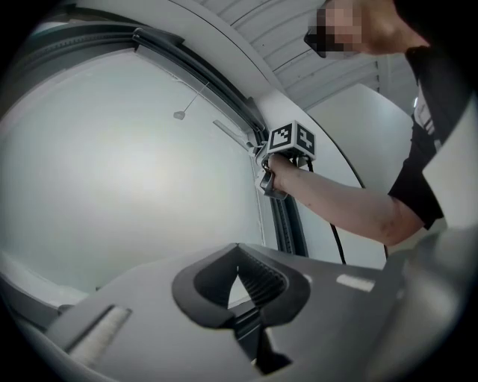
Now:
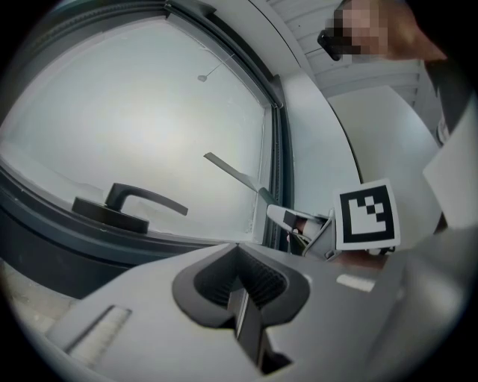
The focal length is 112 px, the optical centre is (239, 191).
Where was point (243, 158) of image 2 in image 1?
[239, 196]
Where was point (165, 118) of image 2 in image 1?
[138, 171]
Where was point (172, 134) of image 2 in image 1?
[150, 193]
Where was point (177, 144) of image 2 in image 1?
[160, 205]
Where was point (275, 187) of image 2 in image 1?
[280, 220]
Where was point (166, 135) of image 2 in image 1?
[144, 196]
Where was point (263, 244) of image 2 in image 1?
hidden
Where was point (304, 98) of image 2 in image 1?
[282, 115]
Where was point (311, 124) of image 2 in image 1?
hidden
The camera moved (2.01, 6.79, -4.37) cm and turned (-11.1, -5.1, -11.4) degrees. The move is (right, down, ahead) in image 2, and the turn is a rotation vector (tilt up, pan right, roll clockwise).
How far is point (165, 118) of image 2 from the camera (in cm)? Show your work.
Same point in image 1: (138, 171)
Lens distortion: too large to triangulate
Depth by eye ≈ 19.7 cm
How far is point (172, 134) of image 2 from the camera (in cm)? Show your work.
Same point in image 1: (150, 193)
Lens distortion: too large to triangulate
Depth by eye ≈ 20.9 cm
